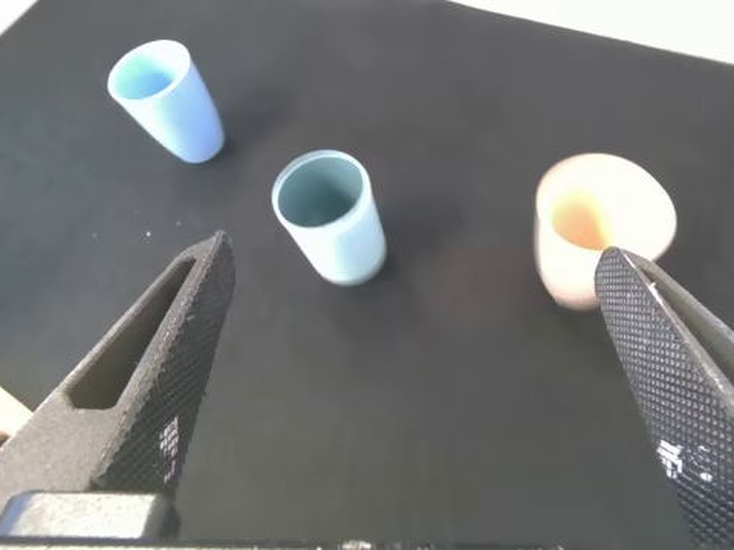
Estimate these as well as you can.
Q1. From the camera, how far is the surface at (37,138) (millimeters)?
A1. 609 mm

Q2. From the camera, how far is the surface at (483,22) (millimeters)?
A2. 545 mm

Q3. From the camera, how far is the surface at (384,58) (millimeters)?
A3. 553 mm

